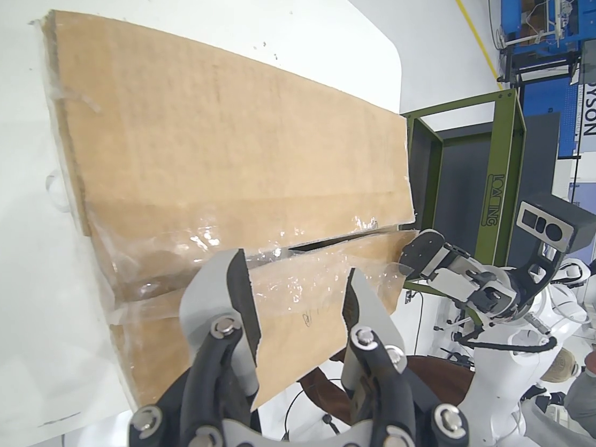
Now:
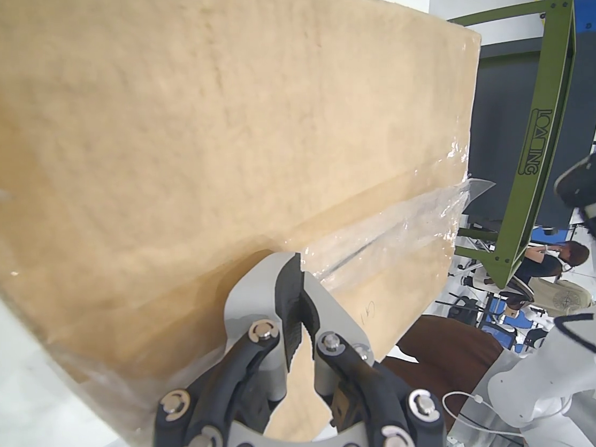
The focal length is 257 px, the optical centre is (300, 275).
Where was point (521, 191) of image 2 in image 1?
[485, 239]
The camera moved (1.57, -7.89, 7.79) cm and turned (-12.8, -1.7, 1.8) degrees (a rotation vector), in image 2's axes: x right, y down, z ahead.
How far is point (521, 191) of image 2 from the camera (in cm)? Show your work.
Same point in image 1: (485, 239)
Lens distortion: too large to triangulate
Estimated depth: about 63.3 cm
